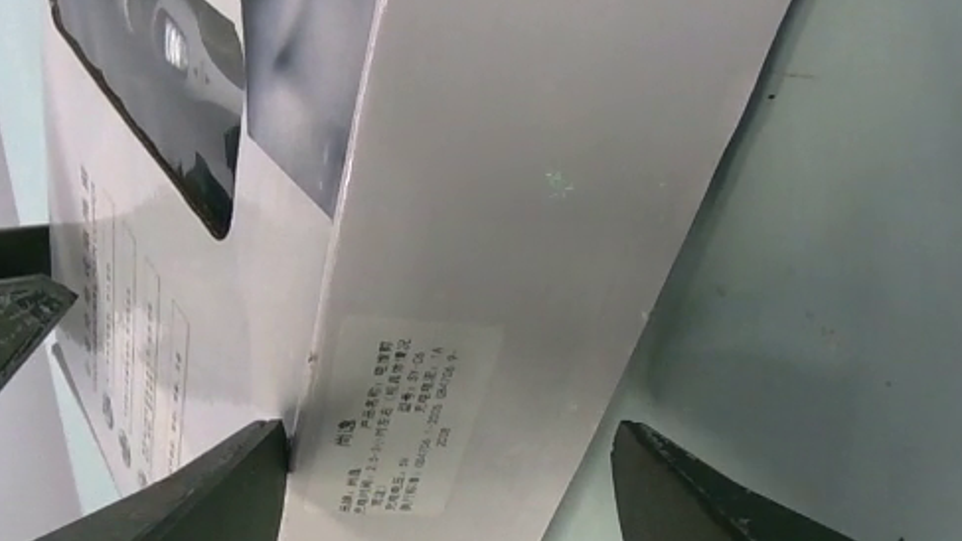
how far till the fingertips are even with the box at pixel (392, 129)
Report lengths in centimetres.
-> 1.5 cm
State the lateral offset of the box with respect to the gripper tips. Report lengths in centimetres.
-> left by 0.8 cm
